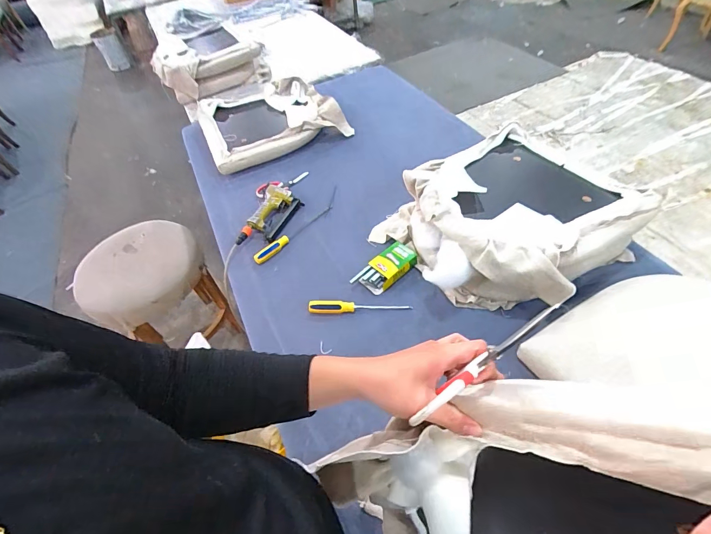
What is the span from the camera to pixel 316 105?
1503 millimetres

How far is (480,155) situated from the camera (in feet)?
3.430

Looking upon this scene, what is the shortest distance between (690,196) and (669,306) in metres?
1.898

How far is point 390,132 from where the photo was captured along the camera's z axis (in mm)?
1474

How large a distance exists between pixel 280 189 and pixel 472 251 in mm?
685

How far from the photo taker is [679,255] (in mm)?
1899

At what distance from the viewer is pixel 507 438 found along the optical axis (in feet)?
1.195

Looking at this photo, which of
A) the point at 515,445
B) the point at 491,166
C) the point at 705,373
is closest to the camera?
the point at 515,445

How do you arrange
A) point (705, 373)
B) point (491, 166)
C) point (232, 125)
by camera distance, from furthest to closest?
point (232, 125) → point (491, 166) → point (705, 373)

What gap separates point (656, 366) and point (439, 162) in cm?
67.4

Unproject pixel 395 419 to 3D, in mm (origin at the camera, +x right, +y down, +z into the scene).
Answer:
(50, 190, 459)

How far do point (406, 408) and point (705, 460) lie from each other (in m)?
0.231

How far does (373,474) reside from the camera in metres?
0.471

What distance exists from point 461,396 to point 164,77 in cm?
203.1

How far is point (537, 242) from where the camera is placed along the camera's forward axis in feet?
2.558

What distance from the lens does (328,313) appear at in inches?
35.85

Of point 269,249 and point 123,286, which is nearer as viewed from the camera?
point 269,249

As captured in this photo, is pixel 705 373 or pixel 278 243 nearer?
pixel 705 373

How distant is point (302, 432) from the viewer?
0.752 meters

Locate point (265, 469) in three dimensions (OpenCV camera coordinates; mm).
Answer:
(-94, 212, 386)

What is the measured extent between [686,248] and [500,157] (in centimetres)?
155.8

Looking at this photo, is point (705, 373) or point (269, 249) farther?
point (269, 249)

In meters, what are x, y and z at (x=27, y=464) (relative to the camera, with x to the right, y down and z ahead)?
(-0.169, 0.102, 0.190)
